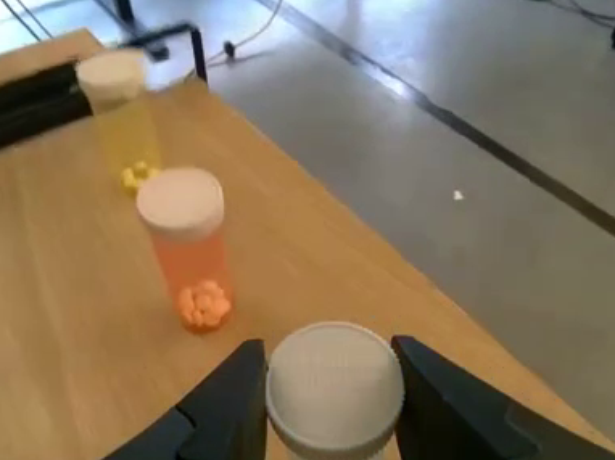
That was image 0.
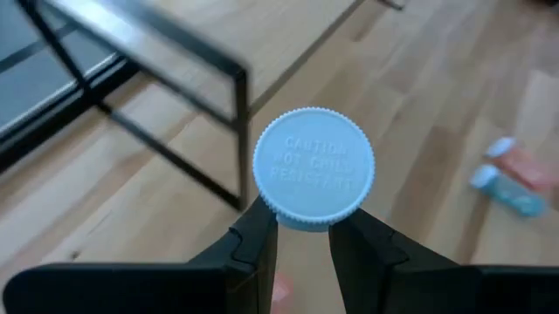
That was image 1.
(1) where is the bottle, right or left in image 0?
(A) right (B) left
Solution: (B) left
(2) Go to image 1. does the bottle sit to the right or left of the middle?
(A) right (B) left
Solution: (A) right
